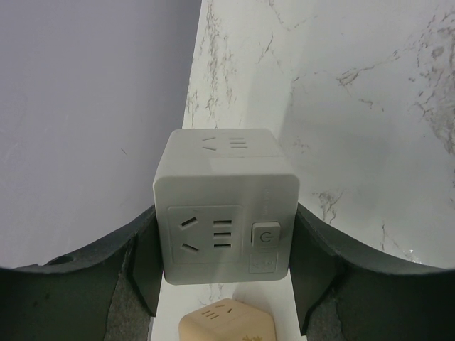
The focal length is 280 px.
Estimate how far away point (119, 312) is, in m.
0.08
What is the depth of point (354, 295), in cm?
6.3
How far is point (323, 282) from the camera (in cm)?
8.4
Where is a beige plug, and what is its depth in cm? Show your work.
Location: (228, 320)
Edges: (181, 320), (273, 320)
Size in pixels = 273 - 181 = 92 px
Physical size: about 7.3 cm
Depth = focal length * physical size / size in pixels = 280 * 7.3 / 92 = 22.2 cm
